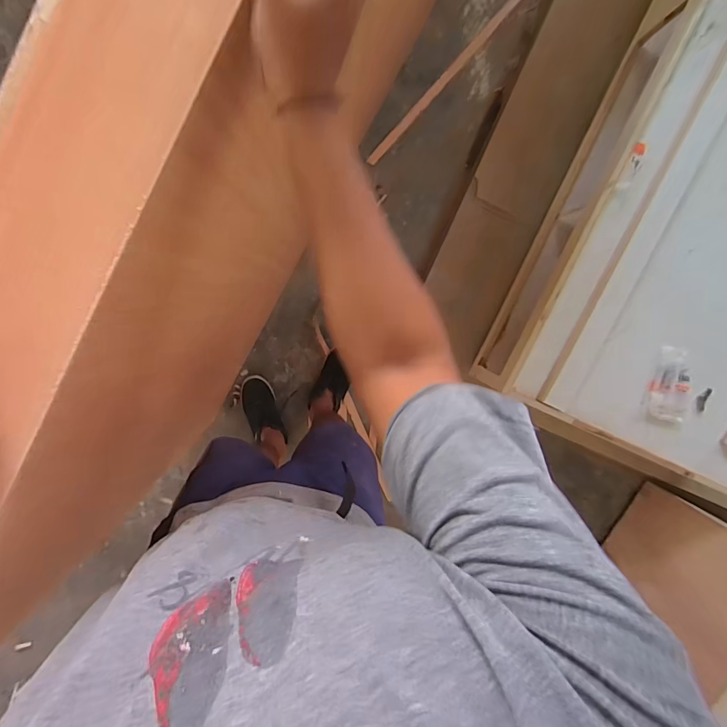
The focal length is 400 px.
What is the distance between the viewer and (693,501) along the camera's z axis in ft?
5.26

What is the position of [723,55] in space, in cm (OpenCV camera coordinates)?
(81.3, -69.6, 90.7)

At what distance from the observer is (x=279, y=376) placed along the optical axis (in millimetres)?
1327

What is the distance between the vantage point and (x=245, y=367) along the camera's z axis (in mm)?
1309

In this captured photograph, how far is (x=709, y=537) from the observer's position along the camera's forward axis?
1244 mm

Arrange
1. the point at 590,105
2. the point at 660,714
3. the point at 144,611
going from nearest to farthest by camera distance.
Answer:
1. the point at 660,714
2. the point at 144,611
3. the point at 590,105

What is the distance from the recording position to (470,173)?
1.28 metres

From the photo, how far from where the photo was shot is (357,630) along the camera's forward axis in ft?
0.68

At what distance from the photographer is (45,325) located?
30.1 centimetres

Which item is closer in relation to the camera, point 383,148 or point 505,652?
point 505,652

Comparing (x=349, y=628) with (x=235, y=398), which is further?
(x=235, y=398)

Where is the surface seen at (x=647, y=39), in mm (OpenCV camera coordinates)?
(765, -873, 1084)

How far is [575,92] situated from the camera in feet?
4.04

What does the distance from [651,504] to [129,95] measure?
1.82m

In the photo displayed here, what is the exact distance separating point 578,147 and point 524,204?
204 millimetres

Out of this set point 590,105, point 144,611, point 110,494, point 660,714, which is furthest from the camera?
point 590,105

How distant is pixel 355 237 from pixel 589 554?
258 mm

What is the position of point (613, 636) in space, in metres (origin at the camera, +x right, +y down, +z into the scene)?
(0.115, 0.125, 0.184)

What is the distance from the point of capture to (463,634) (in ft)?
0.63

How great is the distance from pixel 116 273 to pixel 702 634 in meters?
1.85

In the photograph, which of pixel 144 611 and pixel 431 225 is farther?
pixel 431 225

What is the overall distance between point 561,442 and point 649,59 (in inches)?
47.42

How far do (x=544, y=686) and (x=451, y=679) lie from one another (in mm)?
39
